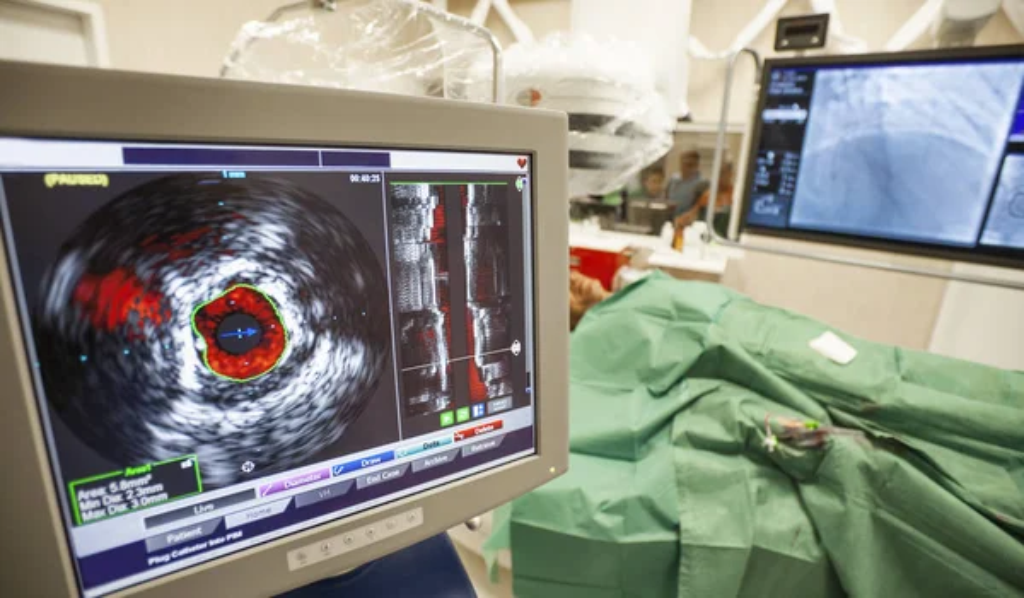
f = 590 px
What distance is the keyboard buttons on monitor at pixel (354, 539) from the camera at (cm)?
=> Looks like 48.1 cm.
